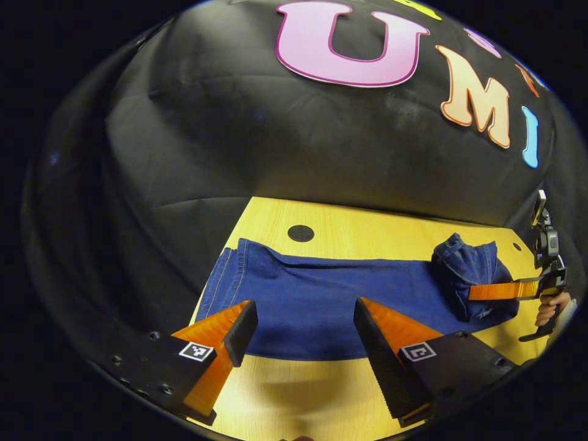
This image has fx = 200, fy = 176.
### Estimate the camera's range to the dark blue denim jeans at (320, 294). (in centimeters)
17.1 cm.

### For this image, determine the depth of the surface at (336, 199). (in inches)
12.0 in.

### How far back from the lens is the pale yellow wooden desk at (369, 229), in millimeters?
270 mm.

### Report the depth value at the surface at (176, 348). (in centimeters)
5.8 cm.

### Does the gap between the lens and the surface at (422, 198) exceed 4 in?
Yep.

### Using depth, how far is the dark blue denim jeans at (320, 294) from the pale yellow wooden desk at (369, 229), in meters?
0.147 m.

